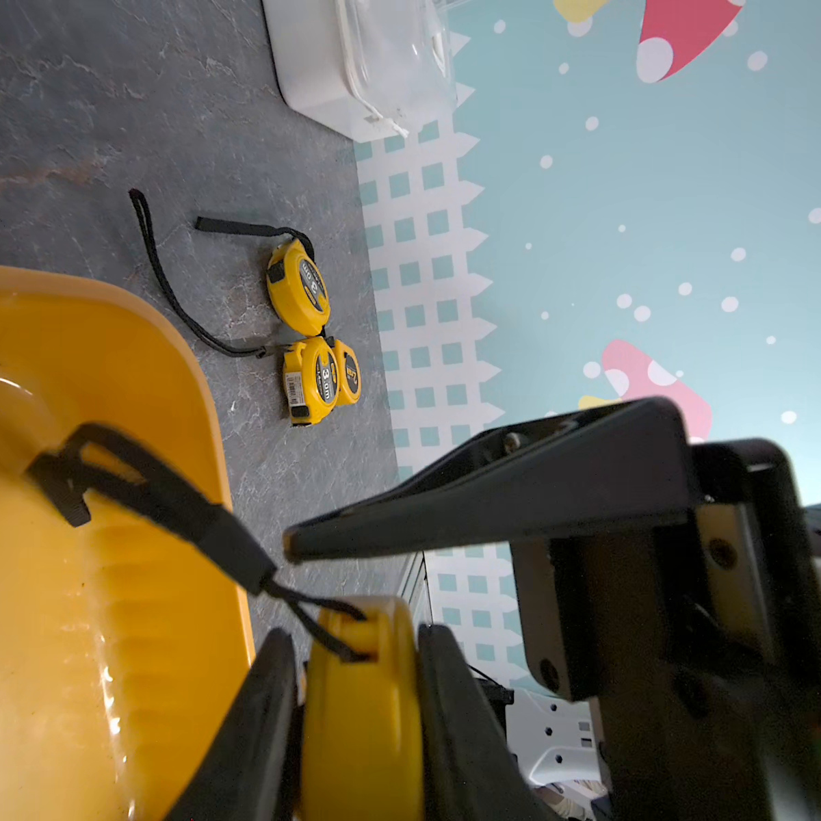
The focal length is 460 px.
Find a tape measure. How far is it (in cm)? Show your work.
Location: (361, 718)
Endpoints: (305, 708), (419, 708)
Span in the image = 419 - 305 = 114 px
True span ≈ 1.9 cm
Distance = focal length × true span / span in the image = 460 × 1.9 / 114 = 7.7 cm
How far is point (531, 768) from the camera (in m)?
0.383
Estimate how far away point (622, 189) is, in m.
0.585
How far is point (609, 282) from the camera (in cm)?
60.7
